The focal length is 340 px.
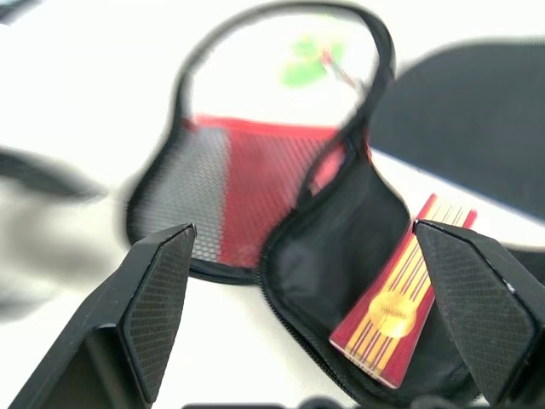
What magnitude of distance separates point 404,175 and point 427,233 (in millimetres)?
102

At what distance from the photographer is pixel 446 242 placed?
0.288ft

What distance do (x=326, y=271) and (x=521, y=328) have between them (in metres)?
0.116

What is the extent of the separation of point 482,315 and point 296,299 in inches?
4.08

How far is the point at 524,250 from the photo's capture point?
0.158 metres

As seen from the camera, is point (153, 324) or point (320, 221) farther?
point (320, 221)

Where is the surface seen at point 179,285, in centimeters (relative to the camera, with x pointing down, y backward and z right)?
(2.2, -9.0, -2.4)

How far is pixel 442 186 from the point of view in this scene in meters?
0.184

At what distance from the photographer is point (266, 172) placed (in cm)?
23.0

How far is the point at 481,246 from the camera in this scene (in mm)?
76

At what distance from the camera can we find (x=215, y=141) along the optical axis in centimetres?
25.9

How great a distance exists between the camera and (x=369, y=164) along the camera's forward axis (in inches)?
8.01

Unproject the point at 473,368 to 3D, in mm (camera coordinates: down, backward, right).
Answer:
(38, -76, 47)

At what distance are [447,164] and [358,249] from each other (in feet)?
0.240

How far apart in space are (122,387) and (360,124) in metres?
0.202

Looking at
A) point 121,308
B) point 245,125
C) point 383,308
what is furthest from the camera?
point 245,125

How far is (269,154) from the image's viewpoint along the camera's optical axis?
240 mm

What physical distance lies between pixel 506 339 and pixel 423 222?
0.042m

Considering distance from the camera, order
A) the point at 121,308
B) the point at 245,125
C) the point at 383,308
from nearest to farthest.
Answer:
1. the point at 121,308
2. the point at 383,308
3. the point at 245,125

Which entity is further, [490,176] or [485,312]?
[490,176]

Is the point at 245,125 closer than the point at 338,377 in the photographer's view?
No

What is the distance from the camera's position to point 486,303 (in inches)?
2.80

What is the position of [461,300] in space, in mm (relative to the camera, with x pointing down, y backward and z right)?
(23, -81, 47)
